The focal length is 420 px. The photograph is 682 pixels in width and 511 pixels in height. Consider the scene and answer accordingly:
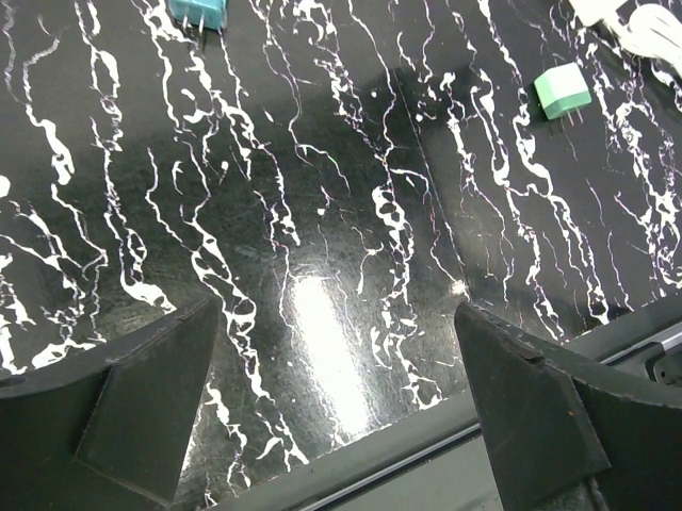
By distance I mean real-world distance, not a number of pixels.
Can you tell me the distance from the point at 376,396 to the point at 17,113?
1.200 feet

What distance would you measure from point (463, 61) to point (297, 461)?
40.8 cm

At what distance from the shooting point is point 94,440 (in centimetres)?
7.7

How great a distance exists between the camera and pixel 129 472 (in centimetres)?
9.0

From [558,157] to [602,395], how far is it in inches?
16.82

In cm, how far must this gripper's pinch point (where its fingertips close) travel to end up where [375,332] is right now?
22.3

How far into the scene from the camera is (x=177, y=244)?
0.334m

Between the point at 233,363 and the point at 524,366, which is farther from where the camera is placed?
the point at 233,363

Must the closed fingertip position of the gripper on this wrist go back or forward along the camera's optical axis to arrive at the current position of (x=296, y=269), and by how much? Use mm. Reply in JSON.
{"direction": "forward", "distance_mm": 206}

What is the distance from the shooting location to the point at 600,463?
0.226 feet

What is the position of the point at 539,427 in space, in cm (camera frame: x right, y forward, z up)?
(4.3, 9.0, -3.7)

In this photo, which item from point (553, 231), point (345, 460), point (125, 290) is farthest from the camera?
point (553, 231)

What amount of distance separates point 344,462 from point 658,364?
0.339 meters

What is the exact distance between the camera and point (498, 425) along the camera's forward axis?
4.45 inches

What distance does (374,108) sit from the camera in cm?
38.9

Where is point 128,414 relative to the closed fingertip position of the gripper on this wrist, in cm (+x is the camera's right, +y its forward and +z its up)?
(-4.4, -6.0, -1.4)

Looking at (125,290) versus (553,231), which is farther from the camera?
(553,231)

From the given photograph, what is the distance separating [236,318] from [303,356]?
64mm

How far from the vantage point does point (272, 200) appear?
0.356 meters

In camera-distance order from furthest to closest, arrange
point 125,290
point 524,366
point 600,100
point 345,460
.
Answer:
point 600,100 > point 345,460 > point 125,290 > point 524,366

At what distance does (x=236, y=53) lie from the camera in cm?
36.3

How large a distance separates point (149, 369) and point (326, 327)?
0.859 ft

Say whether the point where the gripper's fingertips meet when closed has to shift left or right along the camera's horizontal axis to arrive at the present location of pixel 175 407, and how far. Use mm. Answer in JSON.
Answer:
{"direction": "left", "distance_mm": 44}

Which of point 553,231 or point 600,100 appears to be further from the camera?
point 600,100

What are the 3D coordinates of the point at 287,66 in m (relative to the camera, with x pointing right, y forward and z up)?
(-0.050, 0.373, 0.174)

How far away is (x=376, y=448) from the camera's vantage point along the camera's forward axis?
359 millimetres

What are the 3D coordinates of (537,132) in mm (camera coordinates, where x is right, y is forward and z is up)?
(204, 431, 133)
